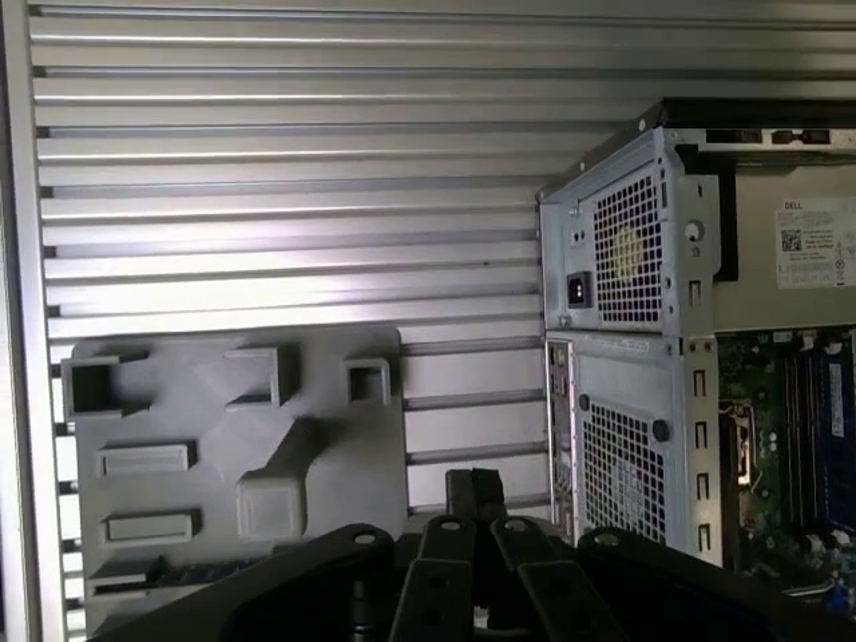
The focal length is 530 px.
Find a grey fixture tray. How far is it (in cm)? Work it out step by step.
Position in the image: (233, 447)
Edge pixels: (79, 487), (405, 459)
Size in pixels = √((405 - 79)² + (487 - 459)²) = 327 px
True size ≈ 21.7 cm
Depth = focal length × true size / size in pixels = 530 × 21.7 / 327 = 35.2 cm
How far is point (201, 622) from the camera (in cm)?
7.8
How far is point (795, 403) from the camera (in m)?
0.398
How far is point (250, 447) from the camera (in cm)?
35.9
